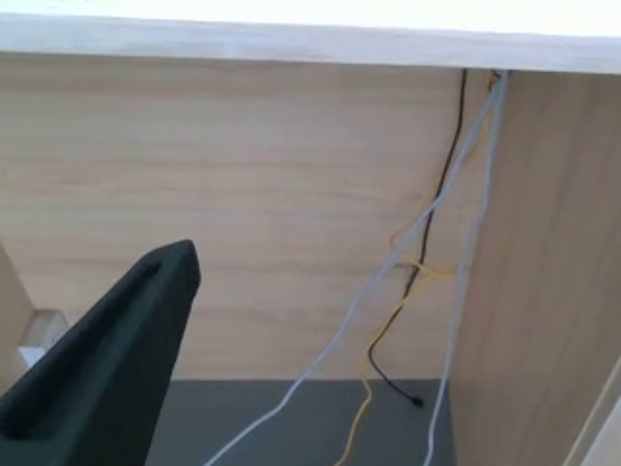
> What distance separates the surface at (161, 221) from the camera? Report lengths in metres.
Maybe 1.016 m.
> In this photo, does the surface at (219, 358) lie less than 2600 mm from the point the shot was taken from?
Yes.
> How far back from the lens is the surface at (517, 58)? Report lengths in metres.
0.300 m.
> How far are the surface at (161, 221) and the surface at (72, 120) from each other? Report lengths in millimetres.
approx 189 mm
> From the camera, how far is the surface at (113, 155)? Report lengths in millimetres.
Maybe 941 mm.
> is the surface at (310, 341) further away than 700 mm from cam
Yes.
